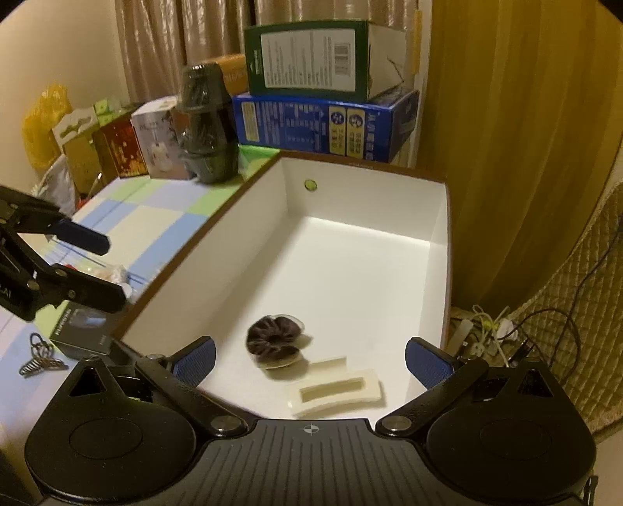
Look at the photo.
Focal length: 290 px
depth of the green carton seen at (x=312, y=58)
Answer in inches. approx. 13.5 in
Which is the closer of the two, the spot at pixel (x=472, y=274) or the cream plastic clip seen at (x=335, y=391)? the cream plastic clip seen at (x=335, y=391)
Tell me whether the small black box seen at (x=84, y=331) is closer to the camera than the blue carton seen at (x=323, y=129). yep
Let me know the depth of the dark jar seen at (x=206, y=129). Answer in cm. approx. 50.0 cm
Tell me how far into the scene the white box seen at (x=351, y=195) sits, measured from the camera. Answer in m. approx. 0.433 m
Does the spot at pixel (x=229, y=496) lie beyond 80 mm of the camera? nope
